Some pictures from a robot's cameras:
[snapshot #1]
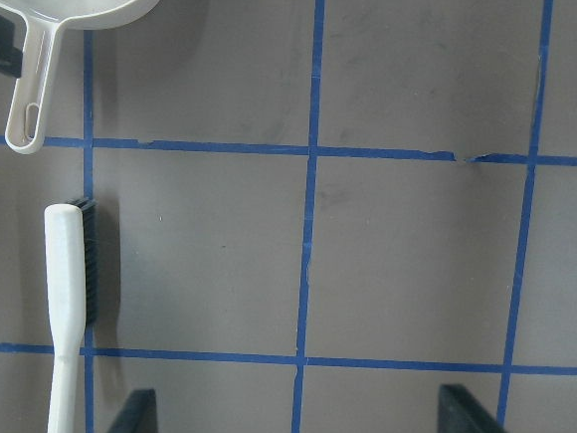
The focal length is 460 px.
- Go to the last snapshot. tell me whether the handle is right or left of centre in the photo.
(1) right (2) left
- 2
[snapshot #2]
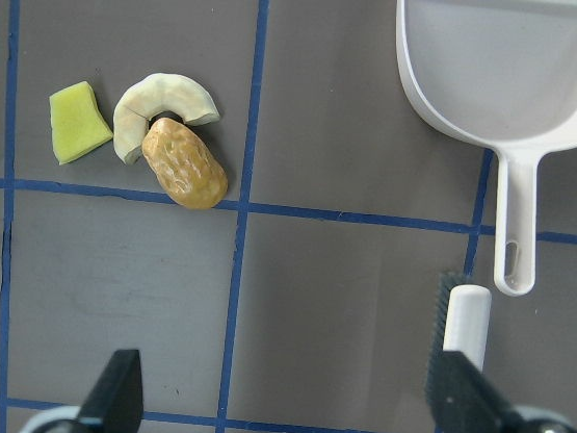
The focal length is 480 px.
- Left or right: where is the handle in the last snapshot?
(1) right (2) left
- 1
